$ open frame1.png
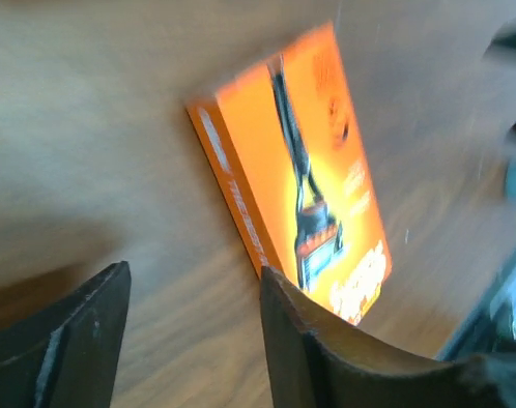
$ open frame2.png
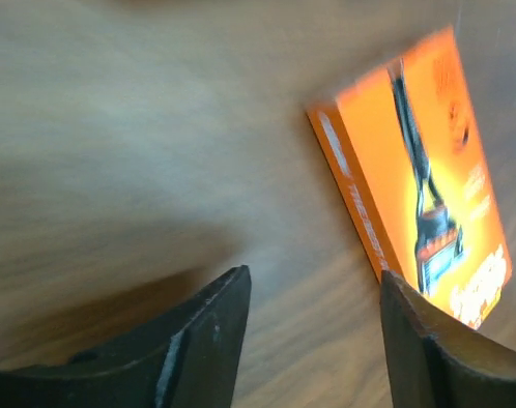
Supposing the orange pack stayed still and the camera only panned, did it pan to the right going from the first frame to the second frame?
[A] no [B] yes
A
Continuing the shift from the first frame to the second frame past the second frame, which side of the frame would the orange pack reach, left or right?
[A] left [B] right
B
